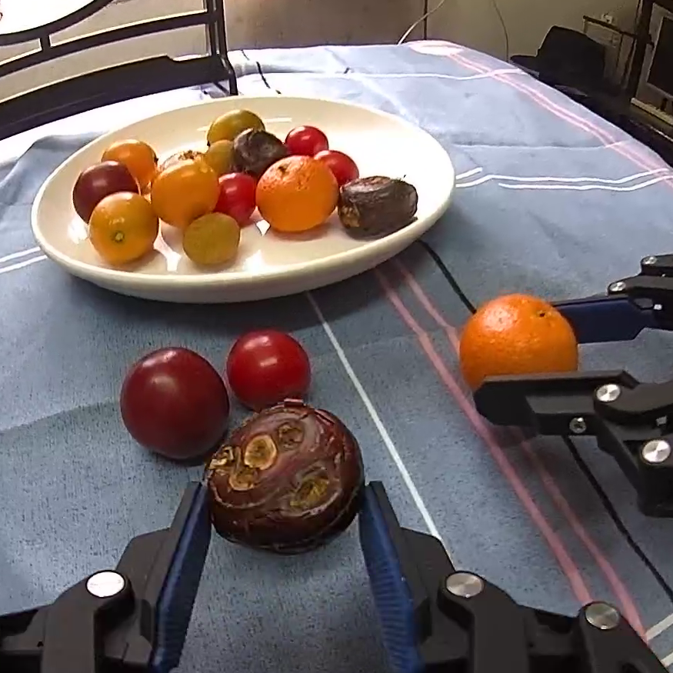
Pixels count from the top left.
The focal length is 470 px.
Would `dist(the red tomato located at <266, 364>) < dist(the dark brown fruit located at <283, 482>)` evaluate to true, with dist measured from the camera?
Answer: no
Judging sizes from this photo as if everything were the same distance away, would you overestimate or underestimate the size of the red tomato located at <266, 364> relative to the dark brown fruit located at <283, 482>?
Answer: underestimate
